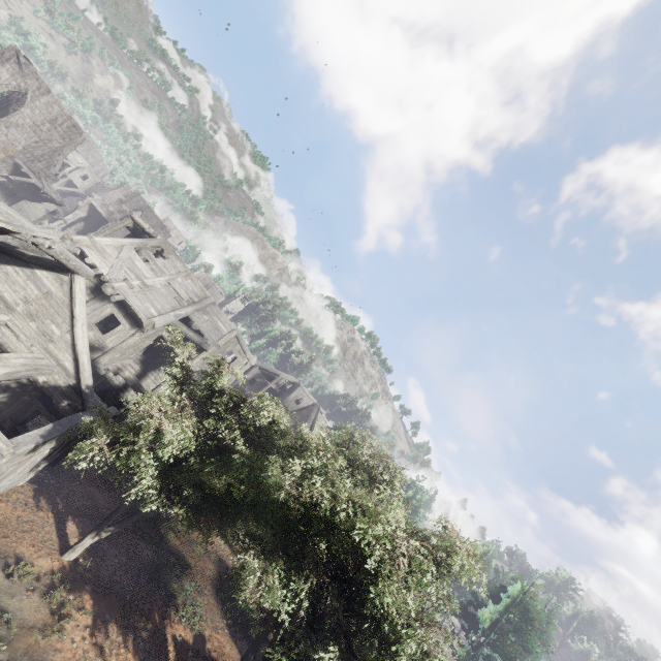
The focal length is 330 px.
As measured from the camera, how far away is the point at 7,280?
1133 cm

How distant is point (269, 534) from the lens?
8352 mm

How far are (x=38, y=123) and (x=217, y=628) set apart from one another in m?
33.3

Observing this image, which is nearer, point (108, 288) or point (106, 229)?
point (108, 288)

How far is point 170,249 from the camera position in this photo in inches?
800

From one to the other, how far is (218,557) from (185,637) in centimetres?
590

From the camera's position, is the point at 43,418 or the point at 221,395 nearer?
the point at 221,395

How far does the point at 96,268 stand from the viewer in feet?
49.4

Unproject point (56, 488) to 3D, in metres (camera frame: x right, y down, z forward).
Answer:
(-10.46, 6.01, 12.60)

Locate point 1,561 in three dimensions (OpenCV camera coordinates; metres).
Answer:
(-8.77, 6.15, 8.81)

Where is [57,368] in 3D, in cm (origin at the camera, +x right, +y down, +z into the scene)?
(-951, 131, 1150)

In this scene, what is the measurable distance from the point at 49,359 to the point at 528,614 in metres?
31.5

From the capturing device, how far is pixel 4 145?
76.8ft

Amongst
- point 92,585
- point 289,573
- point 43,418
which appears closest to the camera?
point 289,573

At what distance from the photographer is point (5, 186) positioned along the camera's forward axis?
2525 cm

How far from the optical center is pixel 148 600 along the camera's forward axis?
1065 centimetres

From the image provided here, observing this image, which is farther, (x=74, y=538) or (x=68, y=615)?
(x=74, y=538)

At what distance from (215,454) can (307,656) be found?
18.6 feet

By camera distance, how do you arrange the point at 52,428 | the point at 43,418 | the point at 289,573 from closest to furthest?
the point at 289,573 < the point at 52,428 < the point at 43,418

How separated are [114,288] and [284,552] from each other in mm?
12730

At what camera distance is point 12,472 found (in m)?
9.19

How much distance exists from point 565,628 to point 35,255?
114895 mm

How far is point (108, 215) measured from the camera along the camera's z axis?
151 feet
